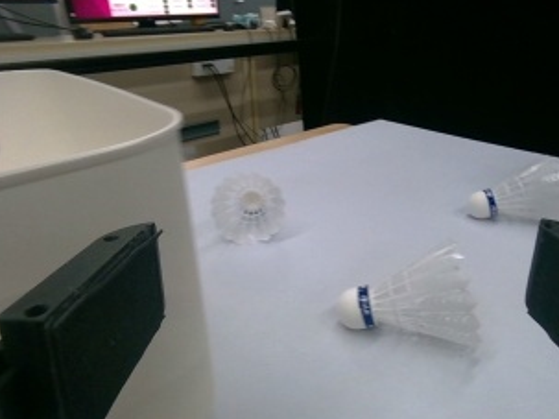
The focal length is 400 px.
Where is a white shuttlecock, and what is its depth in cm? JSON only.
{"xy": [421, 301], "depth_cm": 23.9}
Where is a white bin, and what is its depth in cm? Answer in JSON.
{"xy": [82, 178], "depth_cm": 10.5}
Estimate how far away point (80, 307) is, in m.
0.062
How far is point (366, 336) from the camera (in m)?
0.247
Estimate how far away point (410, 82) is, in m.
1.381
